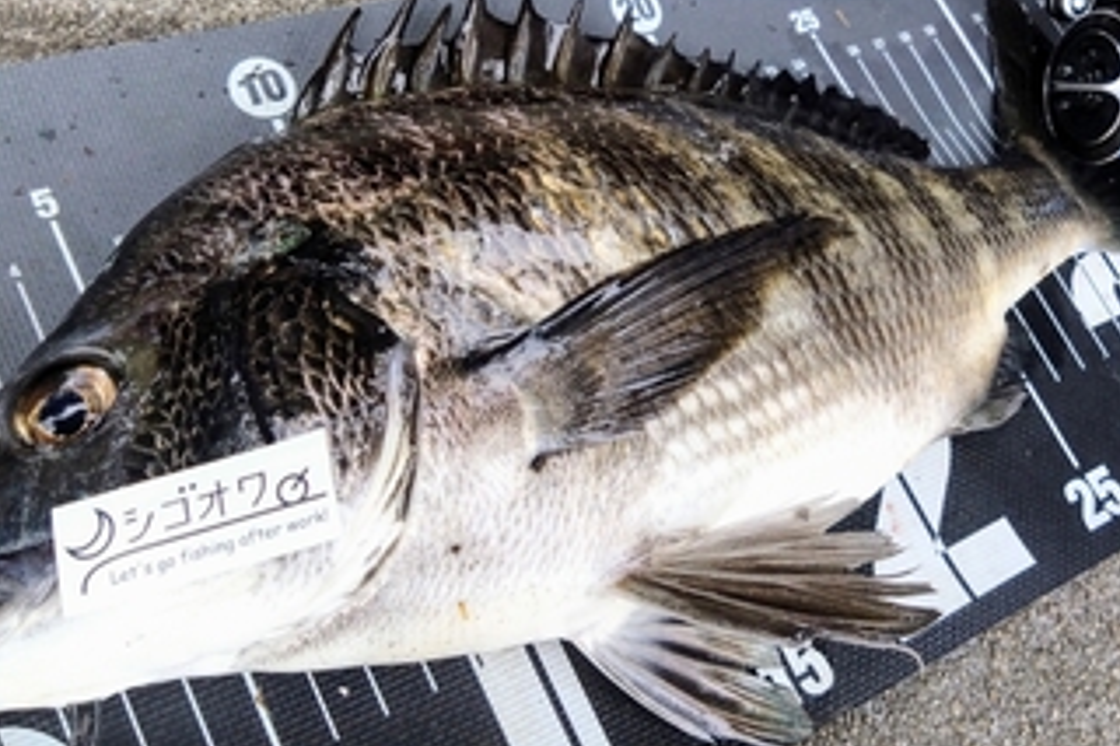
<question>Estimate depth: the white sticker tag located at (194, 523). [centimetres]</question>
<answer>32.2</answer>
